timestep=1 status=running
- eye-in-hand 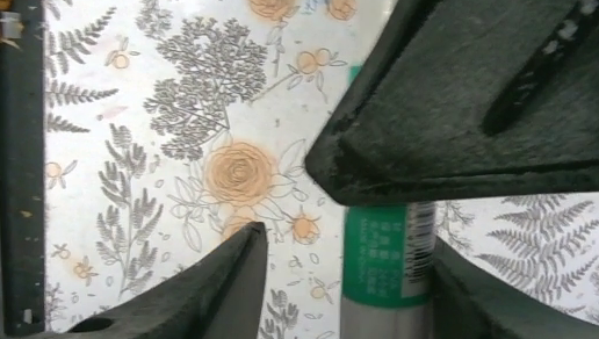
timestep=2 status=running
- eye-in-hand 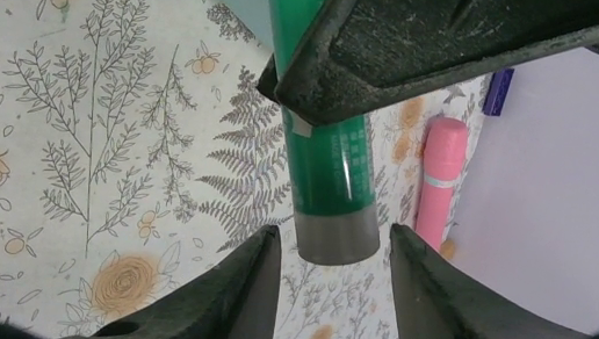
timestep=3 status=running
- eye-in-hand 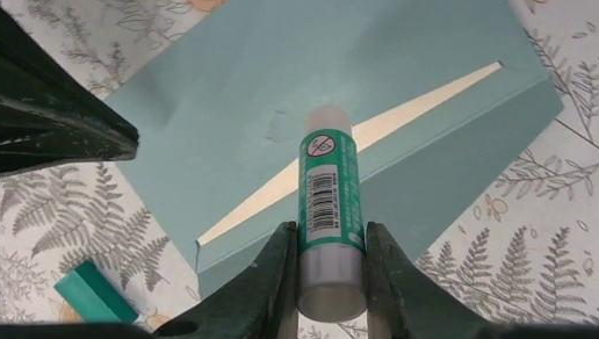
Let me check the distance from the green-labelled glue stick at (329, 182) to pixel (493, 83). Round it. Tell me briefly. approx 12 cm
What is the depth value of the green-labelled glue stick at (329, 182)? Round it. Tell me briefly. Somewhere near 15 cm.
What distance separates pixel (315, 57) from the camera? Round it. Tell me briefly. Estimated at 24 cm.
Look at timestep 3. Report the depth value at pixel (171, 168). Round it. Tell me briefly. Estimated at 29 cm.
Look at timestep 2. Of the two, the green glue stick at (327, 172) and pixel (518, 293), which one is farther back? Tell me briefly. I think pixel (518, 293).
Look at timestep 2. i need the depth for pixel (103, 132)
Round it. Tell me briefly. I'd estimate 29 cm.
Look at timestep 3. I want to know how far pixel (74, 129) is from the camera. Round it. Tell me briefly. I'd say 22 cm.
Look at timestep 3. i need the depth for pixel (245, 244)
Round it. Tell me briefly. About 29 cm from the camera.
